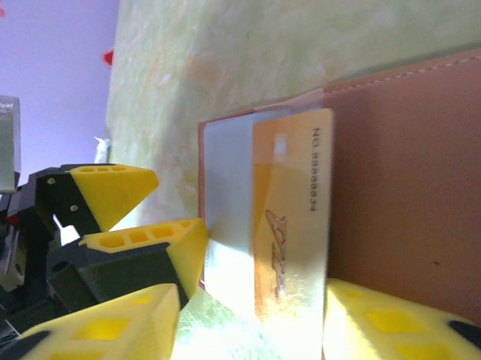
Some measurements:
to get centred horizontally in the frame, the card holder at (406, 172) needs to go left.
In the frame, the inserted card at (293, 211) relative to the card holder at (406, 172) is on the left.
